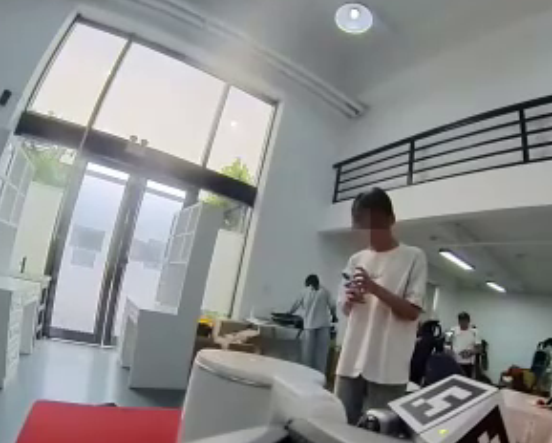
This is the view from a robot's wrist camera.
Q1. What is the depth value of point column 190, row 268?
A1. 2.427 meters.

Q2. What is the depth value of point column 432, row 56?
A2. 3.729 meters.

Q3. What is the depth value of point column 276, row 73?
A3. 4.255 meters.

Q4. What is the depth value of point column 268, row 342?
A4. 3.281 meters.

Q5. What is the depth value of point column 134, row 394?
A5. 1.760 meters.

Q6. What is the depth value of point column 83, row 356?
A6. 2.269 meters.

